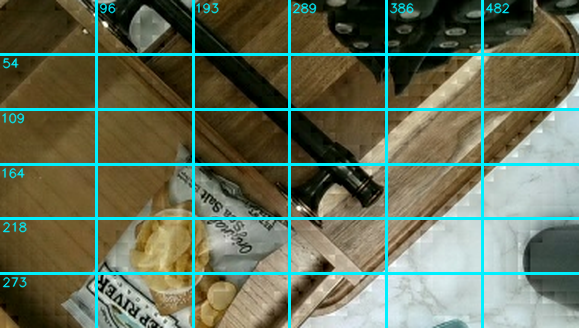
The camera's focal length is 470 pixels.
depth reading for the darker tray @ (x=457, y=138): 45.2 centimeters
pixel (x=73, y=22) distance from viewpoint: 46.2 centimeters
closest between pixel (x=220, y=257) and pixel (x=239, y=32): pixel (x=220, y=257)
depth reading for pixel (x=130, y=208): 44.4 centimeters
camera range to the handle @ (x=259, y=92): 39.4 centimeters
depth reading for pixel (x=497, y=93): 45.4 centimeters
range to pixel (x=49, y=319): 43.7 centimeters
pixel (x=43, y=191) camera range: 45.1 centimeters
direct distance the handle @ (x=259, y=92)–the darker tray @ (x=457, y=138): 20.0 centimeters
